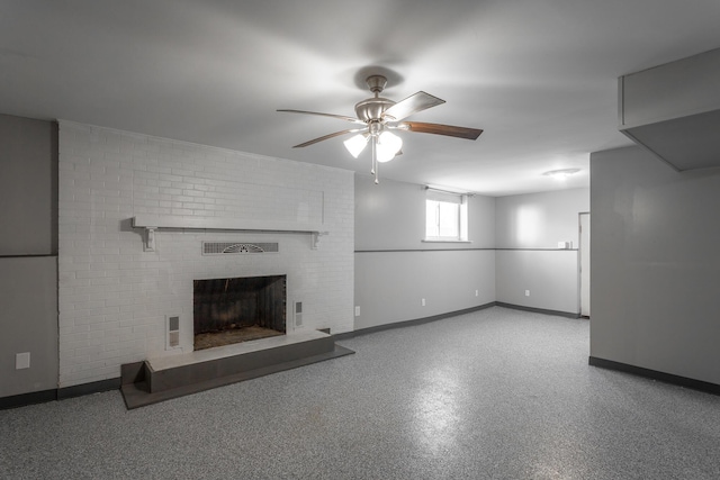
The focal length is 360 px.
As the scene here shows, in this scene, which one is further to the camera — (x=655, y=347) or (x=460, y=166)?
(x=460, y=166)

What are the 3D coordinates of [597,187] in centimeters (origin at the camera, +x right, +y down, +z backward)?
(264, -59, -402)

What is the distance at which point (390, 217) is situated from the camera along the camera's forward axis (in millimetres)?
5777

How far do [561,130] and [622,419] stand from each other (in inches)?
96.7

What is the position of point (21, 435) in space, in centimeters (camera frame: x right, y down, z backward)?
(-237, 137, -254)

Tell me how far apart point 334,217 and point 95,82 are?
306cm

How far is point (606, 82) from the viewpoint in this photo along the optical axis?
2352 millimetres

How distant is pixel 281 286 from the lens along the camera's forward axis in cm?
454

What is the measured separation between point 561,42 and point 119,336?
410 centimetres

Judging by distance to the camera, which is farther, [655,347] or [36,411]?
[655,347]

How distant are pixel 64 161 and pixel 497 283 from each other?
733 centimetres

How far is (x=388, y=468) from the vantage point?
218cm

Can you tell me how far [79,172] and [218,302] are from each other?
1.96 m

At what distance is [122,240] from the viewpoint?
11.2 ft

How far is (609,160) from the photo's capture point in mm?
3943

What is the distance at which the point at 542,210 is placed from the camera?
6945 millimetres

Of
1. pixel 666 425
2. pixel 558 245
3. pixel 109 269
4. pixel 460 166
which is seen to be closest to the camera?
pixel 666 425

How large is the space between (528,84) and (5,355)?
4.45 meters

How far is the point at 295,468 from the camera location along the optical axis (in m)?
2.18

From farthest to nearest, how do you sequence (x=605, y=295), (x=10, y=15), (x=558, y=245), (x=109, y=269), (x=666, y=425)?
1. (x=558, y=245)
2. (x=605, y=295)
3. (x=109, y=269)
4. (x=666, y=425)
5. (x=10, y=15)

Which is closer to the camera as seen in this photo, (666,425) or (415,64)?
(415,64)

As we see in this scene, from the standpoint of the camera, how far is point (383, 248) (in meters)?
5.64

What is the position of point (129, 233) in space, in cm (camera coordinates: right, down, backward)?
(-219, -6, -346)
